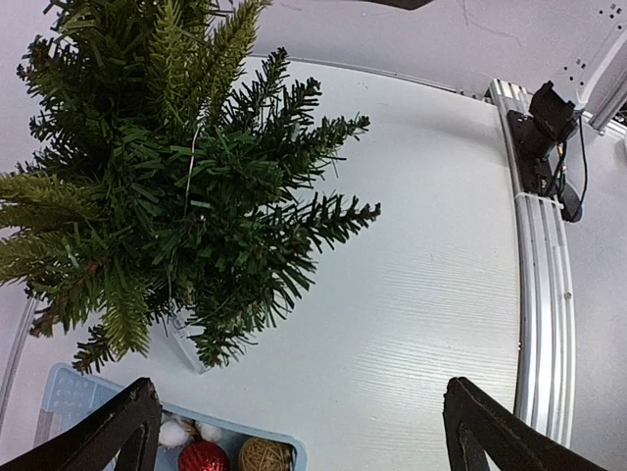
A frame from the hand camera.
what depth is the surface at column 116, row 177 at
123 mm

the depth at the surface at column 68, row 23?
76 mm

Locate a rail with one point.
column 533, row 294

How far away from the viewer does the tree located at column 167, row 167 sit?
120 mm

